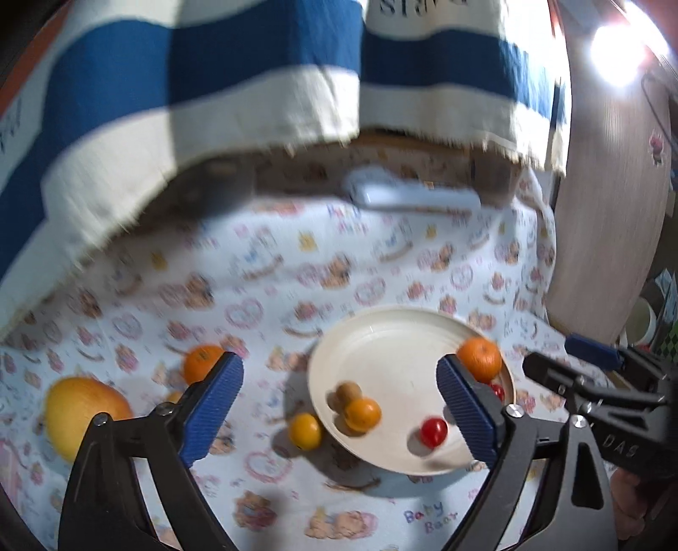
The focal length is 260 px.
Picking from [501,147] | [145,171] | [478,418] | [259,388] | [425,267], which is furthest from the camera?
[425,267]

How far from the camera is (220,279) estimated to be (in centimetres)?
21.3

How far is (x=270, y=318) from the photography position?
0.824ft

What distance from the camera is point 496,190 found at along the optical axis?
0.967 ft

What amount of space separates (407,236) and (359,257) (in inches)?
2.19

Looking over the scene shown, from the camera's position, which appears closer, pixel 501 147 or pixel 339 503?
pixel 339 503

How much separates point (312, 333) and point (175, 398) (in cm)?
15.7

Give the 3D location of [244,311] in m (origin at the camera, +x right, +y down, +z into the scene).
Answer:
(-0.089, 0.027, 0.237)

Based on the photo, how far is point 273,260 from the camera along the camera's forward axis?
8.75 inches

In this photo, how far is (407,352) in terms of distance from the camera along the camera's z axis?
0.262 metres

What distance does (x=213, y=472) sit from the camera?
146 millimetres

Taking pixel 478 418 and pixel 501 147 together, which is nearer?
pixel 478 418

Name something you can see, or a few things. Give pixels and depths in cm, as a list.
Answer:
- red tomato (433, 431): 16.3 cm
- plate (390, 339): 27.5 cm
- yellow fruit (304, 431): 16.8 cm

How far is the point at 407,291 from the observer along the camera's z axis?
29.9 centimetres

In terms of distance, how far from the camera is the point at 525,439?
0.049 meters

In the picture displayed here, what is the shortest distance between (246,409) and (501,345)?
343 millimetres

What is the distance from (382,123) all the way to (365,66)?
0.069 meters

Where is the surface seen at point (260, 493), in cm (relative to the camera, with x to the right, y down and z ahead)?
(-5.7, 15.5, 13.9)
